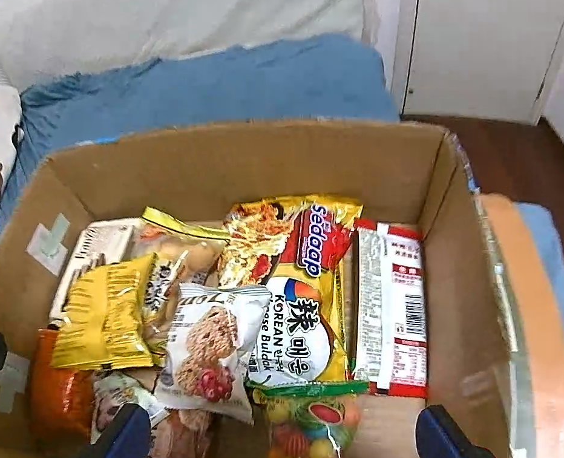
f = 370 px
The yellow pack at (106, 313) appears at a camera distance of 0.23 m.
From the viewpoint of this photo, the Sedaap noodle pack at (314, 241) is 0.27 m away.
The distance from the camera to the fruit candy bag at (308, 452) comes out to 0.19 m.
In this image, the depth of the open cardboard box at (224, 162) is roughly 0.28 m.
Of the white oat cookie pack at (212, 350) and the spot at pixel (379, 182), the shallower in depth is the white oat cookie pack at (212, 350).
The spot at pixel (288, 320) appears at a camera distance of 0.24 m.
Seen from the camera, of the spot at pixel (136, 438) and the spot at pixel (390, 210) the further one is the spot at pixel (390, 210).
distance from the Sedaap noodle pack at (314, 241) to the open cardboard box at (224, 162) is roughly 0.09 m
